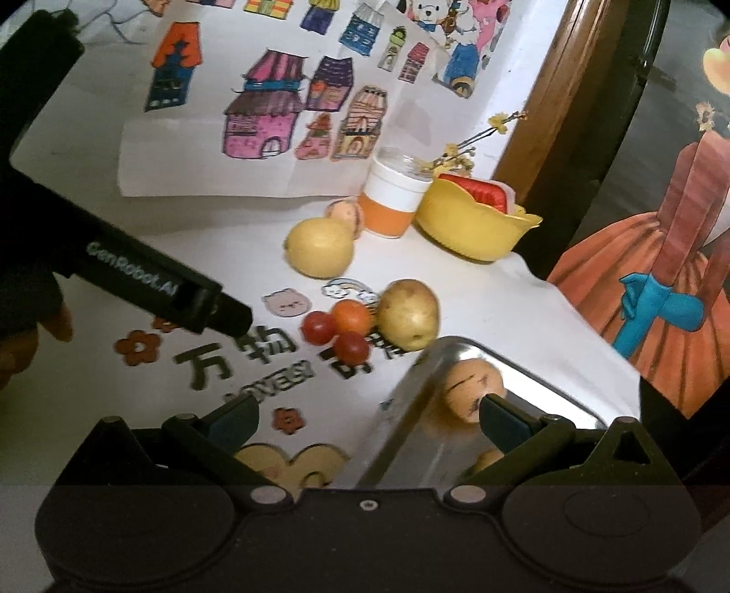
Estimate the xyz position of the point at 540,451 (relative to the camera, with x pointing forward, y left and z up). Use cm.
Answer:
(6.9, -4.1, -3.2)

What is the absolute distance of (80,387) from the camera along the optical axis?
0.137 metres

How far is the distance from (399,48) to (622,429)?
43.1 cm

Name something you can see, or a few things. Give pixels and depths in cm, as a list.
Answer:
- steel tray (539, 383): 27.4 cm

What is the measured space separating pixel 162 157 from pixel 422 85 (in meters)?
0.350

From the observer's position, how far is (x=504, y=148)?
54.9cm

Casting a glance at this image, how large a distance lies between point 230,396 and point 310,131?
0.885 feet

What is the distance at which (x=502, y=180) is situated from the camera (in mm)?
571

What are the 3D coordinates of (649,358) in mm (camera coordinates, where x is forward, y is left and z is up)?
(632, -699, -109)

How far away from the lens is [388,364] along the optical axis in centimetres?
25.4

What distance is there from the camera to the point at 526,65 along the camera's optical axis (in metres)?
0.462

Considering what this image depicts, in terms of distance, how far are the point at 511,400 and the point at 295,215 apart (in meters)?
0.311

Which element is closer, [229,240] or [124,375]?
[124,375]

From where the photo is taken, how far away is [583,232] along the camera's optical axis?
26.47 inches

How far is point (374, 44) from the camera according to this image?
287mm

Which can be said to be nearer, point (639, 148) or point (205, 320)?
point (205, 320)

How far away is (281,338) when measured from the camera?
0.235 m

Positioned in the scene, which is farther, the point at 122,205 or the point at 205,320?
the point at 122,205
